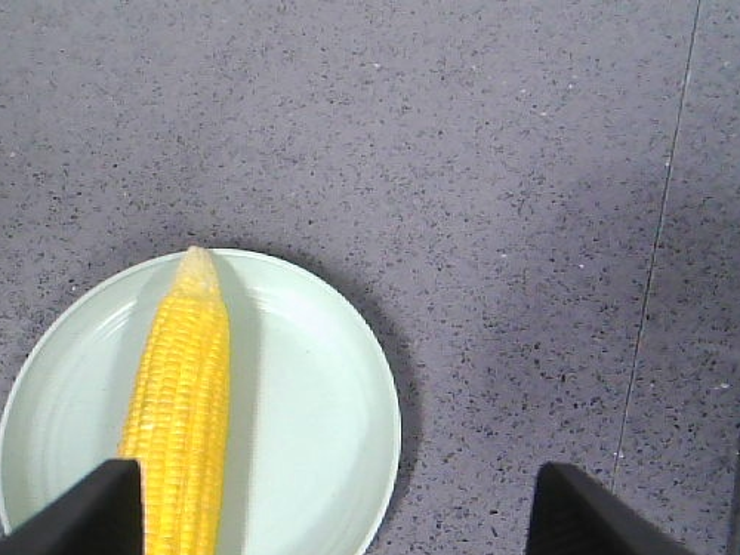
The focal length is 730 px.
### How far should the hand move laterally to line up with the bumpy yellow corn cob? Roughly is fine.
3 inches to the left.

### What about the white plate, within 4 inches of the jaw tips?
No.

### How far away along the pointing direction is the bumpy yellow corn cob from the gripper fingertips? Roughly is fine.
7 inches.

